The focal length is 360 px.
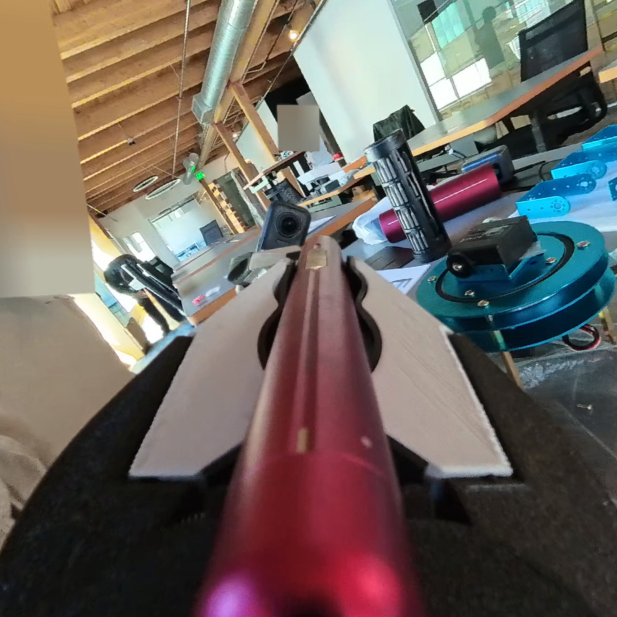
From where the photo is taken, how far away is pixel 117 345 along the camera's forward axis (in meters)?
4.509

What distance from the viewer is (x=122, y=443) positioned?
0.229 feet

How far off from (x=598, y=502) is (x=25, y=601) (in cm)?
8.5

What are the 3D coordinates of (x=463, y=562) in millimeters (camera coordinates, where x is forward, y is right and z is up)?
(48, 21, -34)

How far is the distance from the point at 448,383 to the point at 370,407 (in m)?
0.027

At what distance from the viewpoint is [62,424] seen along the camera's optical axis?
0.912 feet

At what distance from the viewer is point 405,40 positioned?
15.732 ft

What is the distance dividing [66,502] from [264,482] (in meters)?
0.037

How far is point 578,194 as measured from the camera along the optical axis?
43.4 centimetres

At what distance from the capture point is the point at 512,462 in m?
0.064

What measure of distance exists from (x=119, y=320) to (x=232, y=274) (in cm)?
486.1

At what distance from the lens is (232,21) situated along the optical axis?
13.995 feet

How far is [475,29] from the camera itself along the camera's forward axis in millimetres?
4053

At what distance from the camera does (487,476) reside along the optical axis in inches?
2.44

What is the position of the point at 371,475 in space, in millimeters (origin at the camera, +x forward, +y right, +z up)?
(49, 9, -22)

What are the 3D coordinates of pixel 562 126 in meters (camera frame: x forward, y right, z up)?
(1.981, 1.447, 1.036)

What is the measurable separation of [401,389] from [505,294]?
0.577ft
